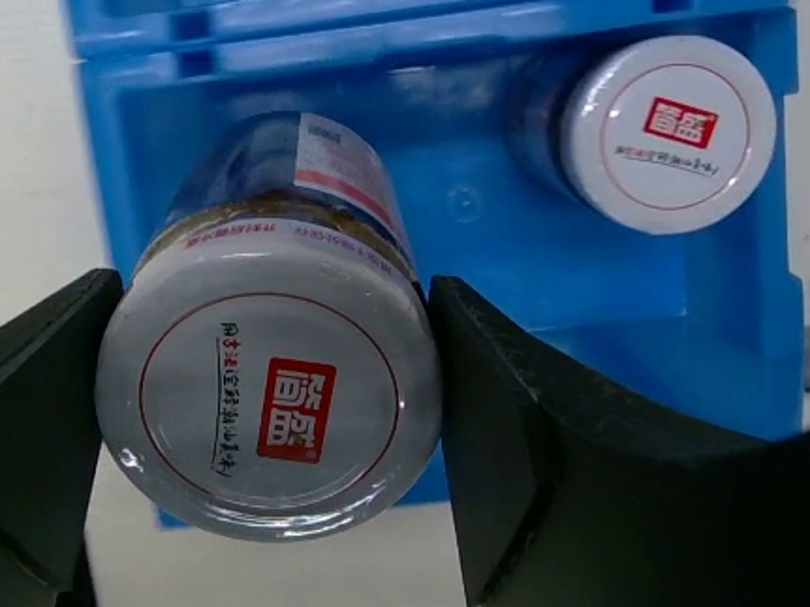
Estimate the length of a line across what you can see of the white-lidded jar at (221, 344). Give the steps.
Physical size: about 5.5 cm
Edges: (97, 378), (417, 292)
Apparent size = sqrt((417 - 97)^2 + (378 - 292)^2) = 331 px
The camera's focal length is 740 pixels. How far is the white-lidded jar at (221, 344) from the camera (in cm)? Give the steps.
Distance = focal length * physical size / apparent size = 740 * 5.5 / 331 = 12.3 cm
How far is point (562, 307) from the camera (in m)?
0.332
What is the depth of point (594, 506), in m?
0.063
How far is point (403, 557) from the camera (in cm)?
35.7
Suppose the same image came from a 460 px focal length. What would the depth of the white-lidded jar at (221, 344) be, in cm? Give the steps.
Distance = focal length * physical size / apparent size = 460 * 5.5 / 331 = 7.6 cm
